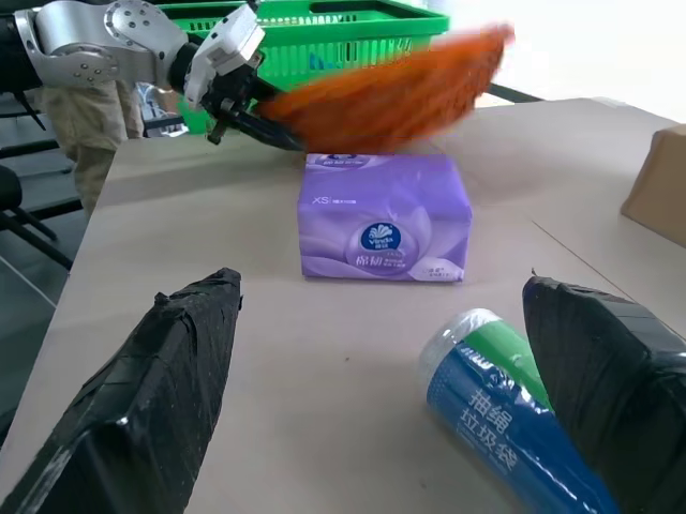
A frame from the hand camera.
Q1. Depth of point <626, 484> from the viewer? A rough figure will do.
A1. 65 millimeters

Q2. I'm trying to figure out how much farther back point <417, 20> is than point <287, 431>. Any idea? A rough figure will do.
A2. 361 millimeters

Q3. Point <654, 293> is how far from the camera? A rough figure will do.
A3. 298 millimeters

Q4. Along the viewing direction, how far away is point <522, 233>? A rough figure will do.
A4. 365 millimeters

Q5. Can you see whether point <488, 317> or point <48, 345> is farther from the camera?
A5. point <48, 345>

